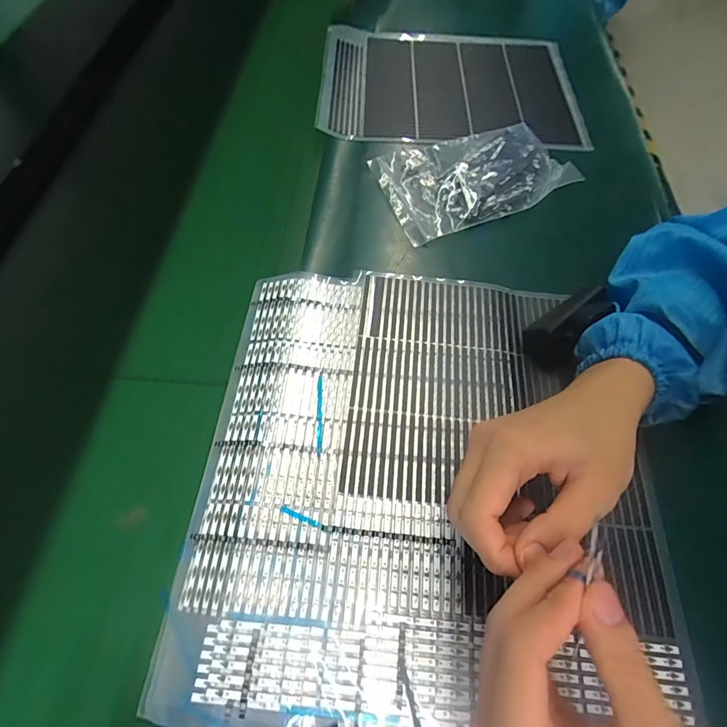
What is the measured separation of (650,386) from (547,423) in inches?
3.19

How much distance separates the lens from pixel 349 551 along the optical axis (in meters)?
0.27

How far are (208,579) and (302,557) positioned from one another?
5.7 cm

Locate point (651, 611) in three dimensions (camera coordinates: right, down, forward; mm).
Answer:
(179, 154, 259)

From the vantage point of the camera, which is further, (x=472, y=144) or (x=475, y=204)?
(x=472, y=144)

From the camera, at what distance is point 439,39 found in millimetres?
561

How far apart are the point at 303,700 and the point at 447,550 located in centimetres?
11.5

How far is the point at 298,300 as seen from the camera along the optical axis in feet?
1.16

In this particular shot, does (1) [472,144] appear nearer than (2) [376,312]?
No

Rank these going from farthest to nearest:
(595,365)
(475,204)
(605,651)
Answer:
(475,204) > (595,365) > (605,651)

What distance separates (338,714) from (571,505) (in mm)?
169

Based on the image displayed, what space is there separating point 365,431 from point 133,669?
20.0 cm

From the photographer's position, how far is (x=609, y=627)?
170mm

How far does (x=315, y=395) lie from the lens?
31.5 cm

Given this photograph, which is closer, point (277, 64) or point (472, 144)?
point (472, 144)

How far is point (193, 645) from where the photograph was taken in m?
0.24

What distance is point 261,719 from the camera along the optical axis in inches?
8.90

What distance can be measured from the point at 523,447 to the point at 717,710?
0.21 m

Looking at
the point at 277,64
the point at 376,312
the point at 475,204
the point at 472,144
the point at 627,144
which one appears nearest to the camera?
the point at 376,312

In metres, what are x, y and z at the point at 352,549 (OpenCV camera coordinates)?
(-0.007, 0.118, 0.266)

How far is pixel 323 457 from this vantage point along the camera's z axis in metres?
0.29

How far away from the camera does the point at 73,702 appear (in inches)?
9.60

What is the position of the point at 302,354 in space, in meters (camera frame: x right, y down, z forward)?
(-0.049, -0.007, 0.330)
